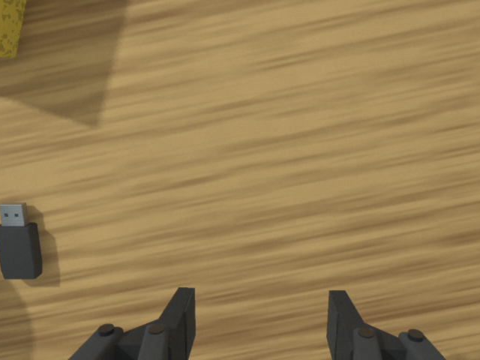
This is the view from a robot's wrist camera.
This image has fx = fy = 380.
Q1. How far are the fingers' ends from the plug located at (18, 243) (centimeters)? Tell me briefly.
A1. The fingertips are 14 cm from the plug located at (18, 243).

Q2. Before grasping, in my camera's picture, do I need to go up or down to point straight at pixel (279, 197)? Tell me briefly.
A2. It has to go up to point at pixel (279, 197).

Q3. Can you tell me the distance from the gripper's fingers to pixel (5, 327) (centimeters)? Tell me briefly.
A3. Close to 17 cm.

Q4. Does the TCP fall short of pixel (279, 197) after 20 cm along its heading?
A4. No

